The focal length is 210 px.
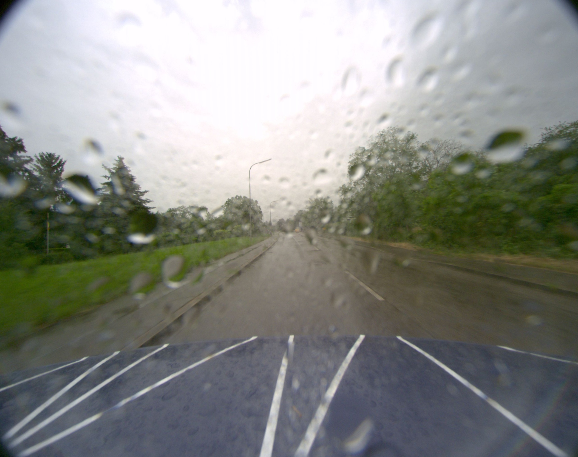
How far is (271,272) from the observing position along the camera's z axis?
823 centimetres

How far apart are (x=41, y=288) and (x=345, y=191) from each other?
165 feet

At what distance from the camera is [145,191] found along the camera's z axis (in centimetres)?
2199

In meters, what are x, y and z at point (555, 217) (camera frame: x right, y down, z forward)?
(9.48, -0.38, 7.28)

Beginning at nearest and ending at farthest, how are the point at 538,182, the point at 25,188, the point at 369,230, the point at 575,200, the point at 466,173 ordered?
the point at 575,200, the point at 466,173, the point at 369,230, the point at 25,188, the point at 538,182

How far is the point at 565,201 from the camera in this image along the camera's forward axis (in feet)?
23.1

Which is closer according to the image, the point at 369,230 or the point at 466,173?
the point at 466,173

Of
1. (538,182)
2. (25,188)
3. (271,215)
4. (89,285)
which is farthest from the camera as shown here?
(271,215)

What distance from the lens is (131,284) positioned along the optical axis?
5.37 meters

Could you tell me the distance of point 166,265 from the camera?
8.33 metres

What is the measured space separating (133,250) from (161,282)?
19.1 m

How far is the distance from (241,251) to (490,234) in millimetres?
14185

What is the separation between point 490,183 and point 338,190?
38972mm

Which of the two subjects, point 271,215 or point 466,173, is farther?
point 271,215

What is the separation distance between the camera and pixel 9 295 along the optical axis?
15.4 feet

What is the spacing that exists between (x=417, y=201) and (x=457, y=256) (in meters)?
10.5

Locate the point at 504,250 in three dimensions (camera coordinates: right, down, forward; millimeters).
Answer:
(9018, 913, 8566)

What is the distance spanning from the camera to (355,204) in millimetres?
37735

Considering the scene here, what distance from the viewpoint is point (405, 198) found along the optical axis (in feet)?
54.0

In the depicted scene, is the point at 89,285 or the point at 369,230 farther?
the point at 369,230

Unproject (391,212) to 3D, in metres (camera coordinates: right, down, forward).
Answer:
(9.20, -1.40, 18.57)

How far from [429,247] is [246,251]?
12.1 meters

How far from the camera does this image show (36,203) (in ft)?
91.5
